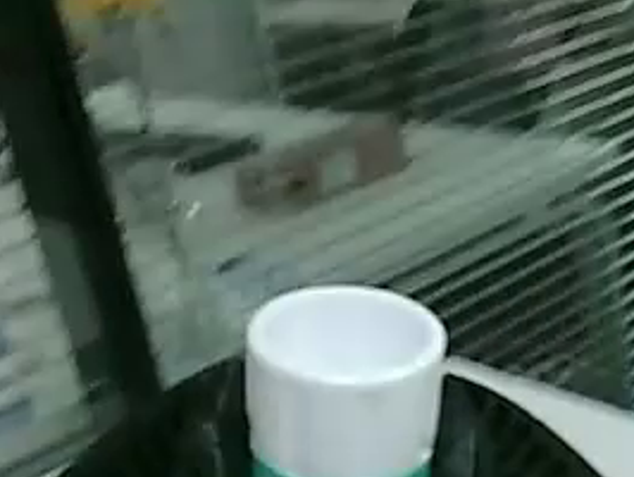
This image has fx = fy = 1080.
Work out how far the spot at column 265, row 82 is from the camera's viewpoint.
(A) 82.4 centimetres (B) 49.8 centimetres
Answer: A
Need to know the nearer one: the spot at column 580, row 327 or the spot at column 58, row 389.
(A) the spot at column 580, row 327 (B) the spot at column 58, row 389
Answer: B
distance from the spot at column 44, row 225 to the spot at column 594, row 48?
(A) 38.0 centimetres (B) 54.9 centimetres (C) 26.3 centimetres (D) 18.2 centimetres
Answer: B
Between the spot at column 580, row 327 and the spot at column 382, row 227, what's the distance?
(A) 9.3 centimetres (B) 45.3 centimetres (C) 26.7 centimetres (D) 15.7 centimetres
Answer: C
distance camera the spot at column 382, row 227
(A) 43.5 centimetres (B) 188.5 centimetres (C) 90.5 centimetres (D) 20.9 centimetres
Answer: C
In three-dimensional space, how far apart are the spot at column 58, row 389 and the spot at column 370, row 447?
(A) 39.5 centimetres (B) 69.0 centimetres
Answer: B
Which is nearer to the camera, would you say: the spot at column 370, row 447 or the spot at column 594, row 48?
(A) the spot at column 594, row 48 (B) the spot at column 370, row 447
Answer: B
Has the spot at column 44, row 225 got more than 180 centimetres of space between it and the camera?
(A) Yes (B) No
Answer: B
